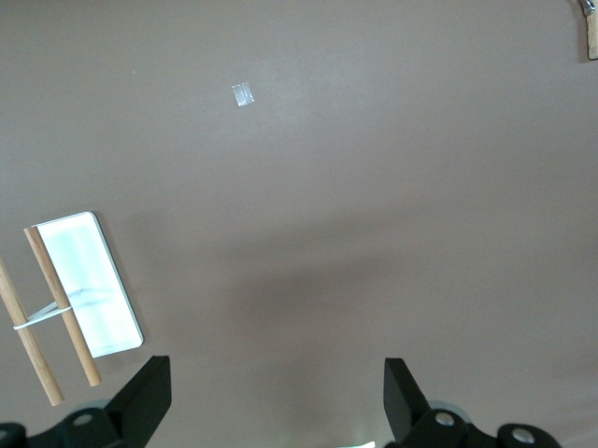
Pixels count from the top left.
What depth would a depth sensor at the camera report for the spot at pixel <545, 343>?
0.636m
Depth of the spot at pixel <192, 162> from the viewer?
0.563m
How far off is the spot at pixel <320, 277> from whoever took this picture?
0.606m
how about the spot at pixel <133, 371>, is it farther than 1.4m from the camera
no
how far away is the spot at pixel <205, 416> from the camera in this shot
0.662m
